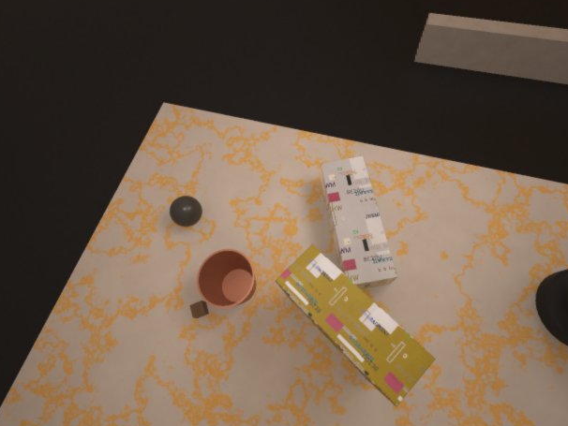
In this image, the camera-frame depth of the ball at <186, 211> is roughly 56.1cm.
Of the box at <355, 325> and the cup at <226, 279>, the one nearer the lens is the box.
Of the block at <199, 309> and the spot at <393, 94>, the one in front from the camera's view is the block at <199, 309>.
